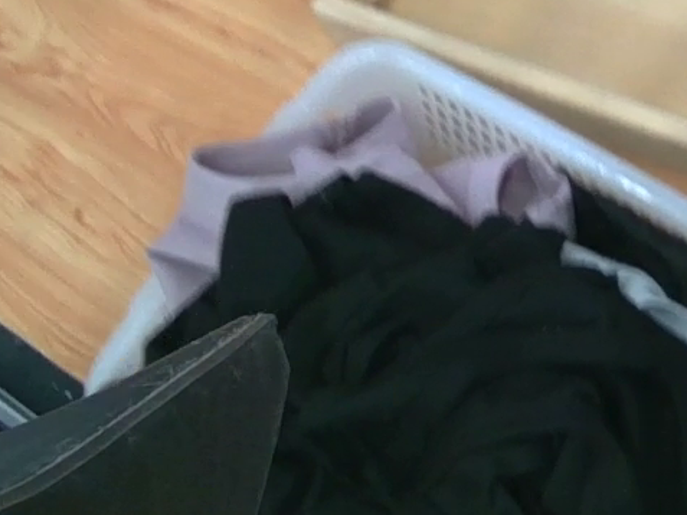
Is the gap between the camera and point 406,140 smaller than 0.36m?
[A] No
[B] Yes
[A] No
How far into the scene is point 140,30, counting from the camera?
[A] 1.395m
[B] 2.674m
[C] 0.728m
[C] 0.728m
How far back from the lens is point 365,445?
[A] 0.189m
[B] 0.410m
[B] 0.410m
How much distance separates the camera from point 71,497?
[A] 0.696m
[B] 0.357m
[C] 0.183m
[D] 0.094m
[D] 0.094m
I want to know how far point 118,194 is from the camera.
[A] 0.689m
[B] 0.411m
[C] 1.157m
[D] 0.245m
[A] 0.689m
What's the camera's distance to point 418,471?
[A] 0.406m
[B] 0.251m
[A] 0.406m
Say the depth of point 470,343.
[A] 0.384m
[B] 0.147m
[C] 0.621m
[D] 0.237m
[A] 0.384m
